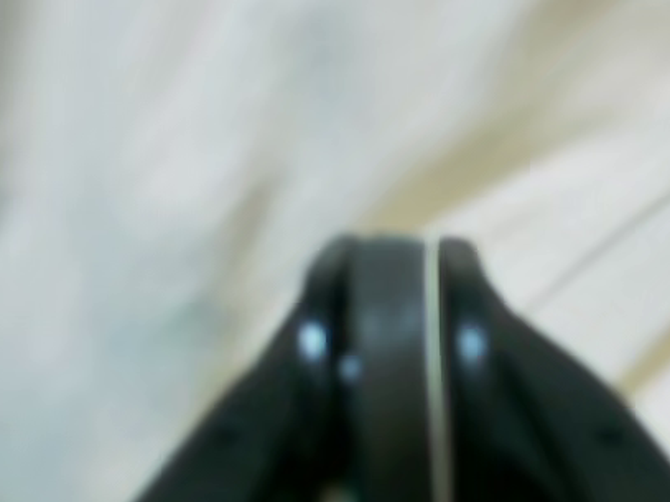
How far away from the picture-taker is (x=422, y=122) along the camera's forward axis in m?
0.162

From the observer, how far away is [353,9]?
0.537ft

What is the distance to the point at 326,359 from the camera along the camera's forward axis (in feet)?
0.308

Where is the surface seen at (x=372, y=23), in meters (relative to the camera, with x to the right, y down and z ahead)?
(0.007, -0.039, 0.163)

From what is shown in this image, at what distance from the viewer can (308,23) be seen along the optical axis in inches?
6.46

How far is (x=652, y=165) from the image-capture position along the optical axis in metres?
0.160

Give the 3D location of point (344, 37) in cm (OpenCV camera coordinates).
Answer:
(0.2, -3.6, 16.4)

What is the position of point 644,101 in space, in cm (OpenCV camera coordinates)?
(5.5, -2.6, 16.0)

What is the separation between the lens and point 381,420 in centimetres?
9.0

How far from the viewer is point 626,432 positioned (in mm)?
80

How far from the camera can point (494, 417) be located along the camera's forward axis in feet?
0.289

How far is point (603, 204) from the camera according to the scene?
16.0 cm
